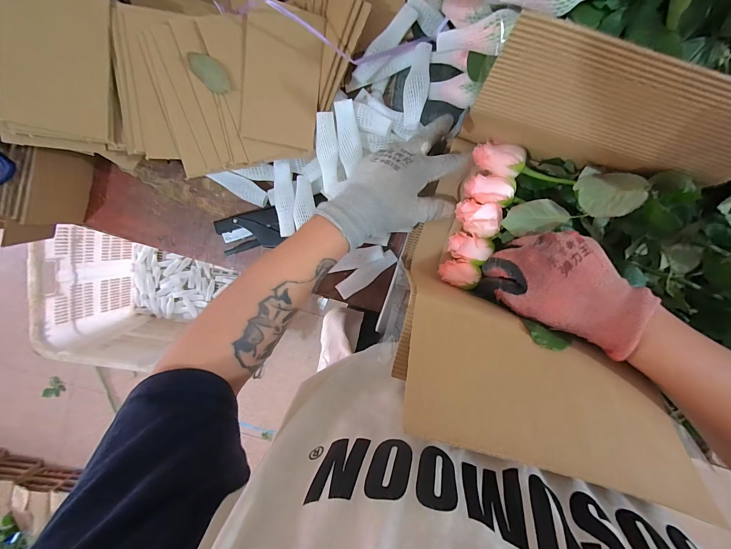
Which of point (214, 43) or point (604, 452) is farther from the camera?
point (214, 43)

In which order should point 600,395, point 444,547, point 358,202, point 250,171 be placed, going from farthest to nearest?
point 250,171, point 358,202, point 600,395, point 444,547

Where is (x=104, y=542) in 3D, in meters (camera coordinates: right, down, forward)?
(-0.119, 0.122, 0.143)

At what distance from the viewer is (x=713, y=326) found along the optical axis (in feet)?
1.052

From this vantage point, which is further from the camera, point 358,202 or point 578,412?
point 358,202

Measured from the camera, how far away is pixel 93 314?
1.164 metres

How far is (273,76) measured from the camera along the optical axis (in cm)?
34.0

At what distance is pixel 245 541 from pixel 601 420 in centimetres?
22.6

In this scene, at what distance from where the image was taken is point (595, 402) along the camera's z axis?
22.3cm

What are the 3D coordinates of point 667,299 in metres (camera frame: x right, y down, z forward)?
(0.305, 0.025, 0.317)

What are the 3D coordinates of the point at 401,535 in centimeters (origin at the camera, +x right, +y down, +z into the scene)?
(1.6, 11.8, 14.2)

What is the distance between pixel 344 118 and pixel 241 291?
0.230 meters

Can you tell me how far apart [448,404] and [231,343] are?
0.181 metres

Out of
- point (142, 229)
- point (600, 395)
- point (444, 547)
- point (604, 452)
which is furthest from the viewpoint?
point (142, 229)

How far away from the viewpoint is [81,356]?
971 millimetres

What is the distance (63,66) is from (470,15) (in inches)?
17.08

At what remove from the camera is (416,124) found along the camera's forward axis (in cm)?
36.1

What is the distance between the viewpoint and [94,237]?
1096 mm

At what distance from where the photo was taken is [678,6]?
222 mm

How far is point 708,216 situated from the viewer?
0.345 metres

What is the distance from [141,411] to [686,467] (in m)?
0.369

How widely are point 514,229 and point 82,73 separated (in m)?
0.507
